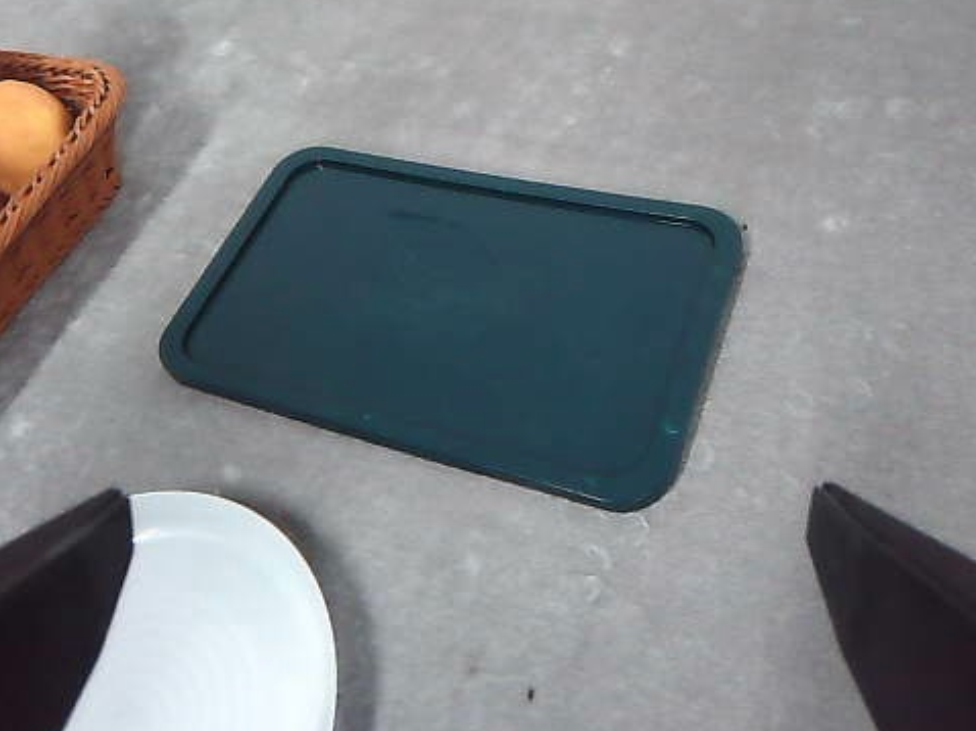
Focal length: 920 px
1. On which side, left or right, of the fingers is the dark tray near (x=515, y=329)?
right
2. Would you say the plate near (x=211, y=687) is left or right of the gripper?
left
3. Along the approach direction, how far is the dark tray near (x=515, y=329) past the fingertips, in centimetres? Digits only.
29.3
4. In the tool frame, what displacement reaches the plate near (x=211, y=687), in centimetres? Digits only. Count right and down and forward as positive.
(-10.2, 20.2, 17.8)
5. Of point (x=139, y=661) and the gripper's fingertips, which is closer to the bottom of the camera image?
point (x=139, y=661)
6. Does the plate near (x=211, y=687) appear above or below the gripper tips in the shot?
below
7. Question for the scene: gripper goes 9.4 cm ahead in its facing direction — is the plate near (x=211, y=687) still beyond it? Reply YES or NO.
YES
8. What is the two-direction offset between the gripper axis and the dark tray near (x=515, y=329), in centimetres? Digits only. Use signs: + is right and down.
(2.1, 9.9)
